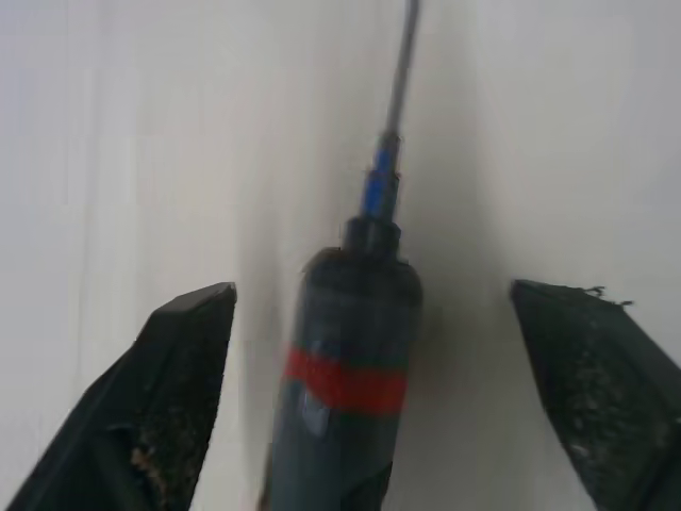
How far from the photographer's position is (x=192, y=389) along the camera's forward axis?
72mm

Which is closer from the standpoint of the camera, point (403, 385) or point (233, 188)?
point (403, 385)

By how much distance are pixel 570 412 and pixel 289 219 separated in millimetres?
95

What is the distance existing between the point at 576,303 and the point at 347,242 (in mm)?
45

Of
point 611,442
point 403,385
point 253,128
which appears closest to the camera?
point 611,442

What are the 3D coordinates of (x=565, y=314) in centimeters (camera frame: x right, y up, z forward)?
(4.0, -1.0, 7.5)

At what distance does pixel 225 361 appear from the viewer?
0.325 feet

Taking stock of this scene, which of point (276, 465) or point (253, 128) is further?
point (253, 128)

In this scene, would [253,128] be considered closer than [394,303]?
No

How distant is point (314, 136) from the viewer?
0.450 feet

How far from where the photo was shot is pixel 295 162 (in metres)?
0.14

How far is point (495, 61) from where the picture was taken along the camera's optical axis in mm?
118

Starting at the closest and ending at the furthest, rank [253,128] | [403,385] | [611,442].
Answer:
1. [611,442]
2. [403,385]
3. [253,128]

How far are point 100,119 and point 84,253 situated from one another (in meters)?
0.06

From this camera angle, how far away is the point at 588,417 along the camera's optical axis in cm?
6.9

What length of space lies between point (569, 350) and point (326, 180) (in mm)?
85

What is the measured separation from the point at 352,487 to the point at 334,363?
0.082 feet

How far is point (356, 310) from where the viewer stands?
82 mm

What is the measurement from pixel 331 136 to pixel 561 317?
8.7 centimetres

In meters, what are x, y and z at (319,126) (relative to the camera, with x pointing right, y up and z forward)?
(-0.007, 0.042, 0.137)

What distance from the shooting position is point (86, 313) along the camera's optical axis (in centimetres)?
18.2

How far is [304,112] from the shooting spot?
5.54 inches

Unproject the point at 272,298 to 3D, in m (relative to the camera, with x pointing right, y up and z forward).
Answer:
(-0.022, -0.013, 0.136)
